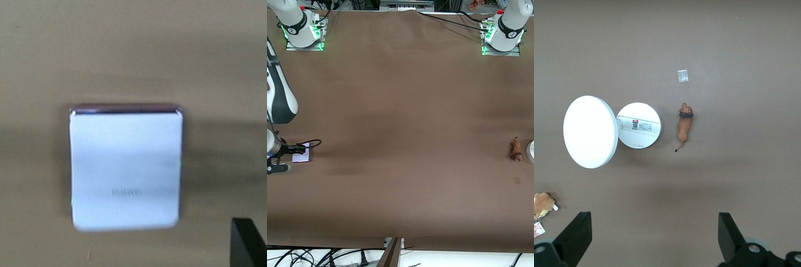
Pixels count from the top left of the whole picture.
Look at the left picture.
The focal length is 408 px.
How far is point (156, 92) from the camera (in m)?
0.279
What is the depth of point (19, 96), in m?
0.275
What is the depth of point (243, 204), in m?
0.301
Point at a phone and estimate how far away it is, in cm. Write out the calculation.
Location: (126, 166)
Opposite edges: (126, 104), (126, 229)
Size in pixels = 229 - 104 = 125 px
Actual size ~ 8.9 cm
Distance = focal length * actual size / size in pixels = 408 * 8.9 / 125 = 29.0 cm
